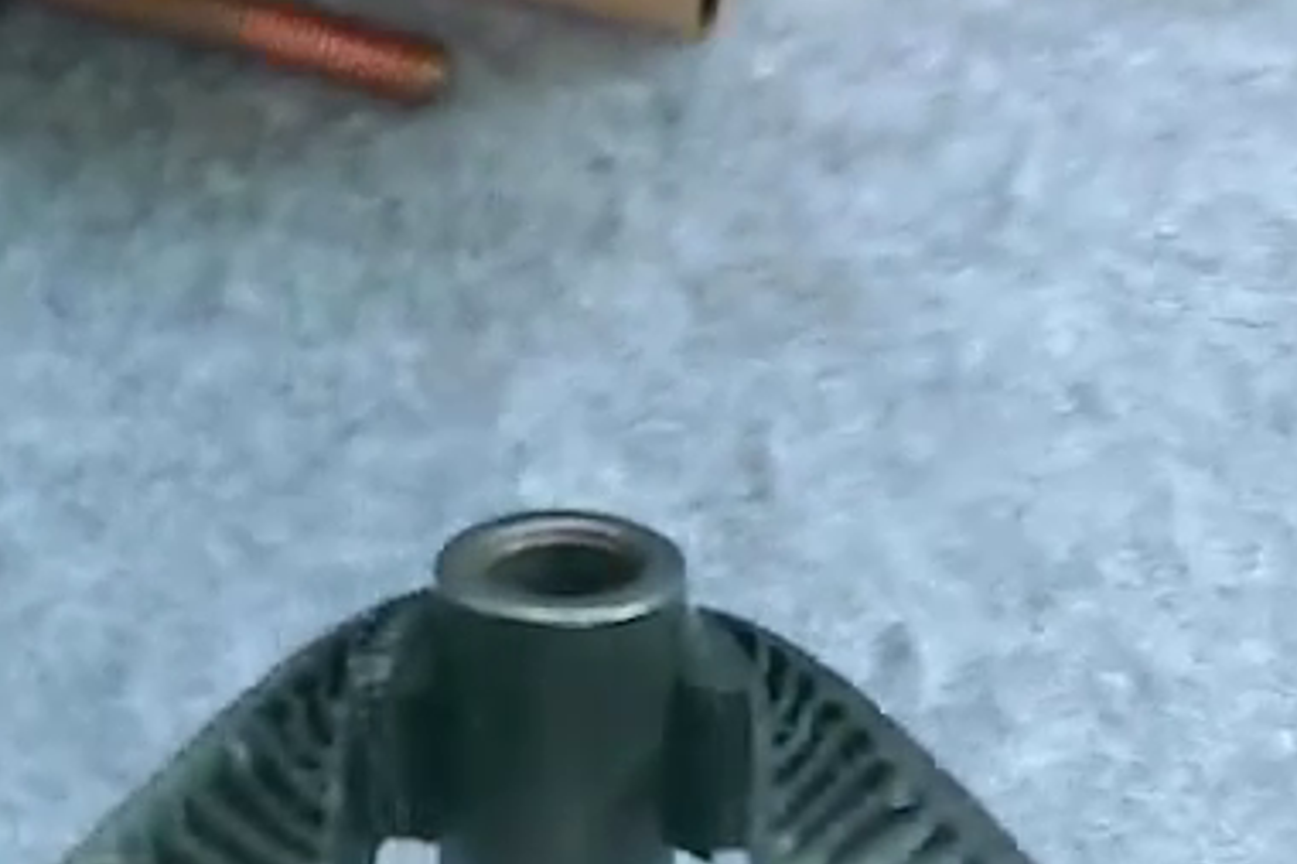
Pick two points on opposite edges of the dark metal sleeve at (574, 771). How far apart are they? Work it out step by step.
Real size: about 1.7 cm
Opposite edges: (438, 771), (663, 771)
Size in the image = 663 - 438 = 225 px
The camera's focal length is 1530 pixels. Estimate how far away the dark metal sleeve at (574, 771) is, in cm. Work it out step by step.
Depth = focal length * real size / size in the image = 1530 * 1.7 / 225 = 11.6 cm
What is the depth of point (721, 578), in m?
0.20
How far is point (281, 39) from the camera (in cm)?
21.0
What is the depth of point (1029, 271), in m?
0.21
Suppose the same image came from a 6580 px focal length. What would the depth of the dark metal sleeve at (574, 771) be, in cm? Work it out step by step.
Depth = focal length * real size / size in the image = 6580 * 1.7 / 225 = 49.7 cm
